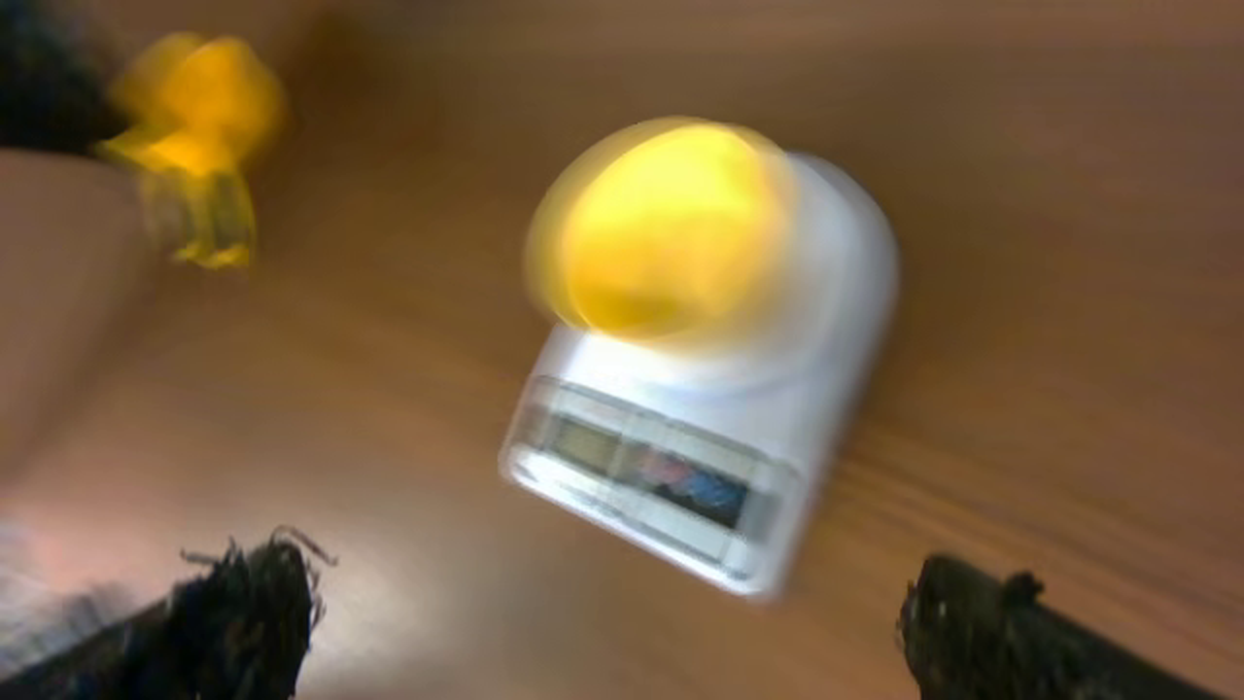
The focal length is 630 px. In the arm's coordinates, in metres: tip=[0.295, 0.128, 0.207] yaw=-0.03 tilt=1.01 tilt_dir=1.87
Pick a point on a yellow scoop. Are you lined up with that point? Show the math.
Yellow scoop: pixel (663, 226)
Spot straight below the gripper: (853, 653)
Error right in the picture: about -0.060 m
Error up in the picture: about 0.216 m
Picture right, in the arm's axes = (cos(yaw), sin(yaw)) = (cos(-0.03), sin(-0.03)) = (1.000, -0.030)
Picture up, in the arm's axes = (-sin(yaw), cos(yaw)) = (0.030, 1.000)
Move = error right * picture right + error up * picture up = -0.060 * (1.000, -0.030) + 0.216 * (0.030, 1.000) = (-0.054, 0.218) m
Goal = tip + move = (0.295, 0.128) + (-0.054, 0.218) = (0.241, 0.346) m
Distance to move = sqrt((-0.054)^2 + 0.218^2) = 0.225 m
Lined up (within 0.02 m)? 0.225 >= 0.02, so no
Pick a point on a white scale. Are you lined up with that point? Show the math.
White scale: pixel (675, 446)
Spot straight below the gripper: (853, 653)
Error right in the picture: about -0.067 m
Error up in the picture: about 0.095 m
Picture right, in the arm's axes = (cos(yaw), sin(yaw)) = (cos(-0.03), sin(-0.03)) = (1.000, -0.030)
Picture up, in the arm's axes = (-sin(yaw), cos(yaw)) = (0.030, 1.000)
Move = error right * picture right + error up * picture up = -0.067 * (1.000, -0.030) + 0.095 * (0.030, 1.000) = (-0.064, 0.097) m
Goal = tip + move = (0.295, 0.128) + (-0.064, 0.097) = (0.231, 0.225) m
Distance to move = sqrt((-0.064)^2 + 0.097^2) = 0.116 m
Lined up (within 0.02 m)? 0.116 >= 0.02, so no
